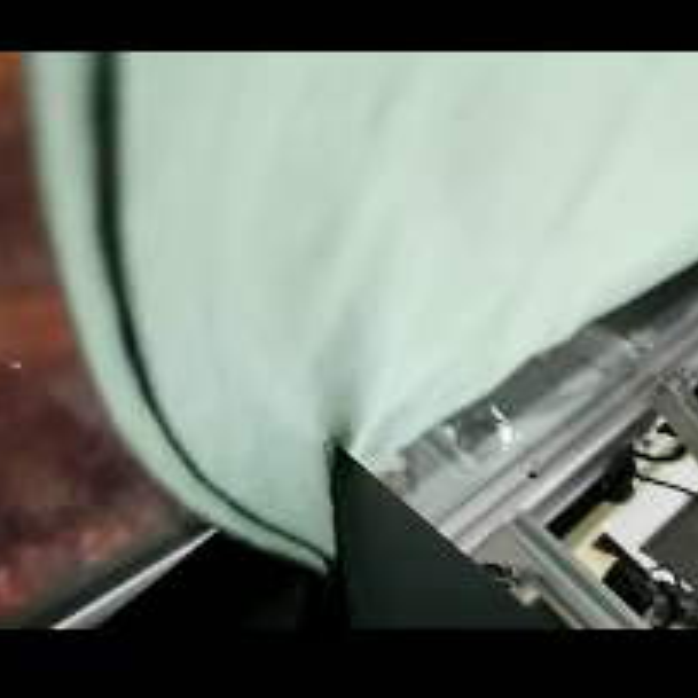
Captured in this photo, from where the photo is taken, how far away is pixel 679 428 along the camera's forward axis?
20.84 inches

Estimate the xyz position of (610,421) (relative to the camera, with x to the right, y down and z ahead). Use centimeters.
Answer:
(16.2, 4.5, 51.7)

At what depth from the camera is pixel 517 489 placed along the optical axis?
0.46 metres

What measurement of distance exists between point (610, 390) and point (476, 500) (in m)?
0.14

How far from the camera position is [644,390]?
0.54m

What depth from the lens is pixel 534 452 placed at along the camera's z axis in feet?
1.57

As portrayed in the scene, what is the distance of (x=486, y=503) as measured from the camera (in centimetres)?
44.6

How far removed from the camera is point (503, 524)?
1.454ft

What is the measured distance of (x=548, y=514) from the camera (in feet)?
1.99

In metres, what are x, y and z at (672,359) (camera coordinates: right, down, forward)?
(0.219, 0.007, 0.566)

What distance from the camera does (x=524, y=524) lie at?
446mm

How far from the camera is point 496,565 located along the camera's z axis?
0.44m

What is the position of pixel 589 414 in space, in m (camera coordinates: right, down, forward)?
(0.147, 0.040, 0.509)
